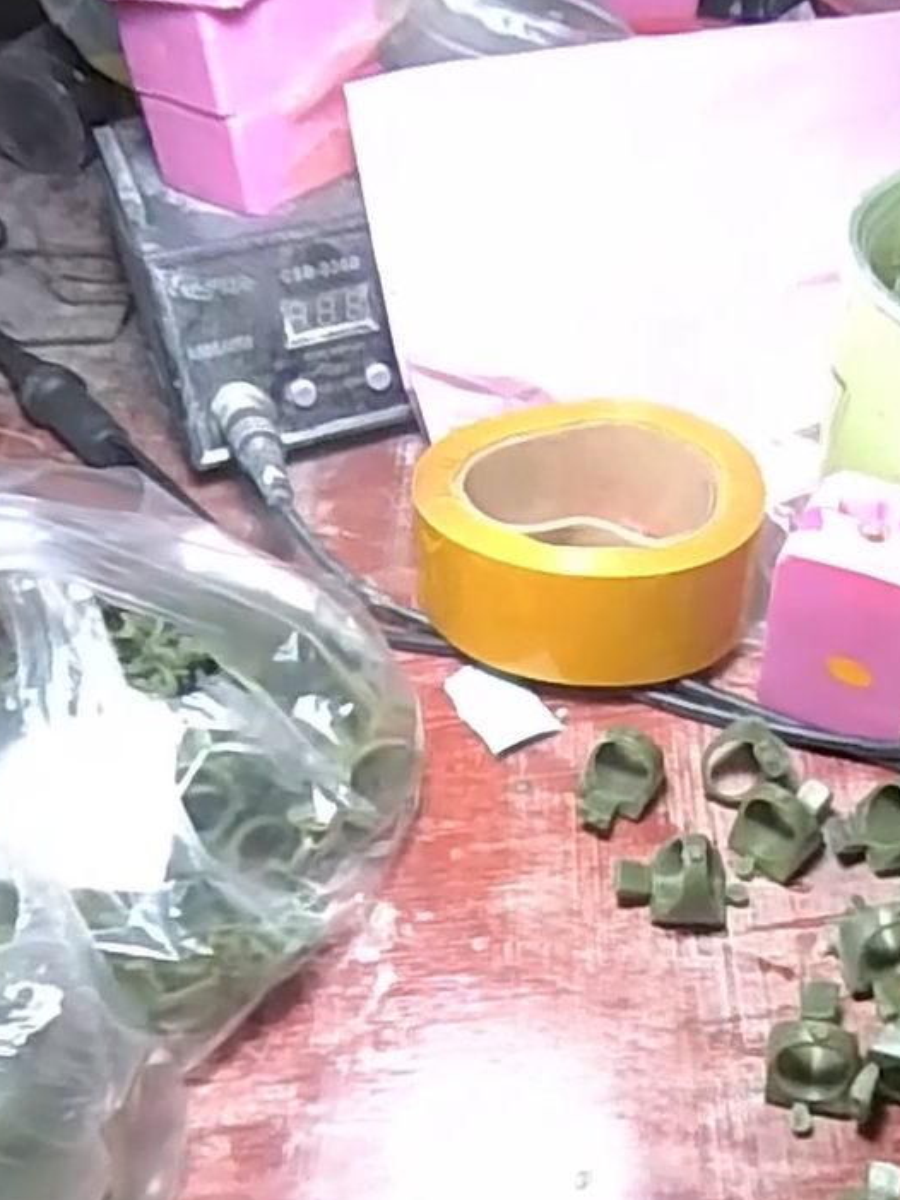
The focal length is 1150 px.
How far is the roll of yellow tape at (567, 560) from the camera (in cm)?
37.4
